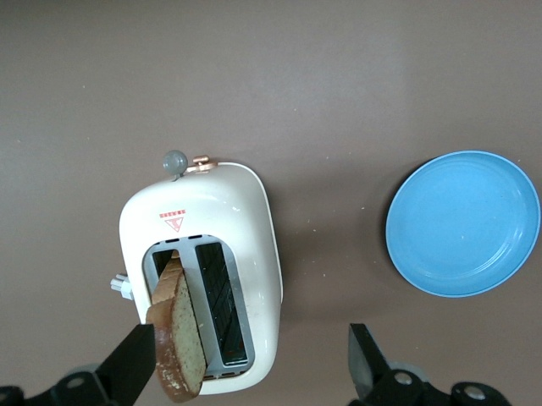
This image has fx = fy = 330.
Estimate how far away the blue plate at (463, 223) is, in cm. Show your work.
Real size ≈ 19.8 cm
Edge pixels: (463, 151), (463, 296)
Size in the image = 296 - 151 = 145 px
Depth = focal length * real size / size in the image = 330 * 19.8 / 145 = 45.1 cm
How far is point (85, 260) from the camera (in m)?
0.482
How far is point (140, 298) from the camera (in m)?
0.308
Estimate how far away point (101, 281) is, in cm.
48.8
